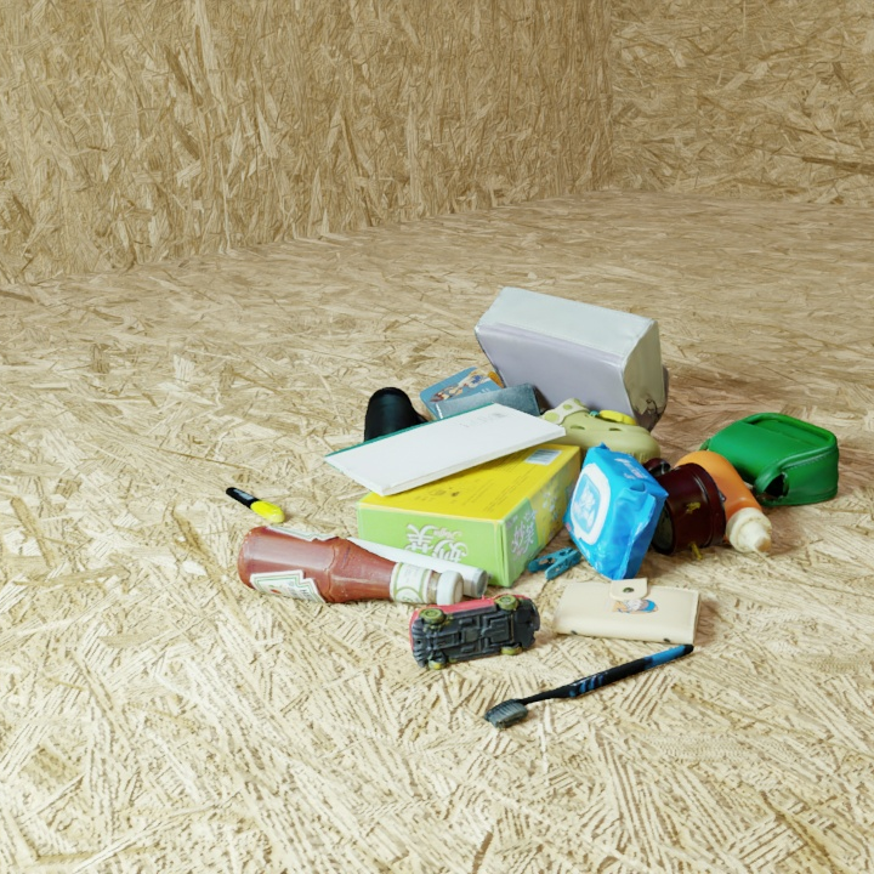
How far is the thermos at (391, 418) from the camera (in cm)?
132.7
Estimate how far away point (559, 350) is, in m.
1.24
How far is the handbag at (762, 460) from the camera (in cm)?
117.8
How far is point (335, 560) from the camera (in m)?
0.97
